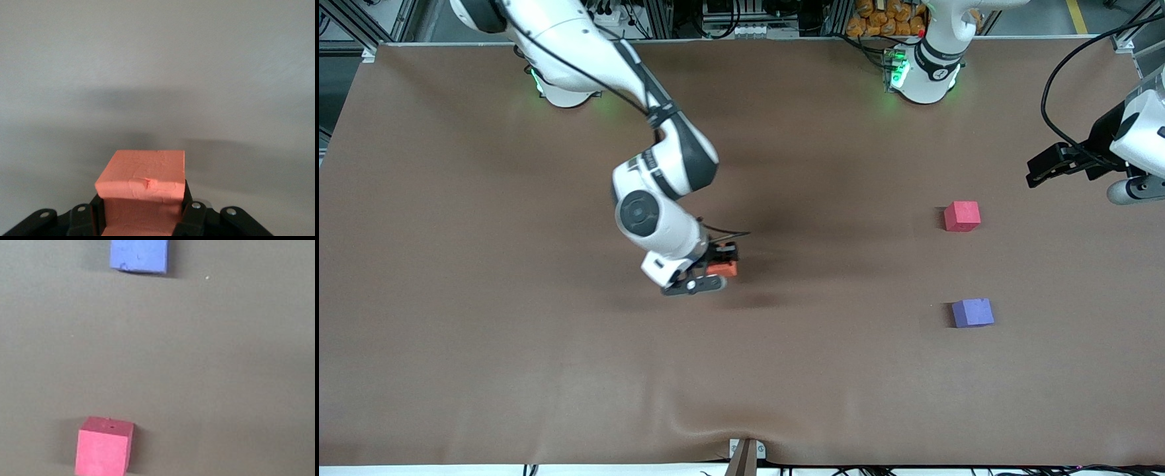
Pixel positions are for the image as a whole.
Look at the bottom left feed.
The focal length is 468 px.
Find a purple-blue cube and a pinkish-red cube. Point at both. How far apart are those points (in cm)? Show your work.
Purple-blue cube: at (139, 244), depth ≈ 50.9 cm
Pinkish-red cube: at (103, 450), depth ≈ 55.8 cm
Offset in the image plane ≈ 23.5 cm
Depth offset = 55.8 - 50.9 = 4.9 cm
Distance = sqrt(offset in the image plane^2 + depth offset^2) = sqrt(23.5^2 + 4.9^2) = 24.0 cm
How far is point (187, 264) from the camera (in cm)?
56.6
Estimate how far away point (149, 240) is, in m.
0.508
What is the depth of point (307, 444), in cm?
60.5
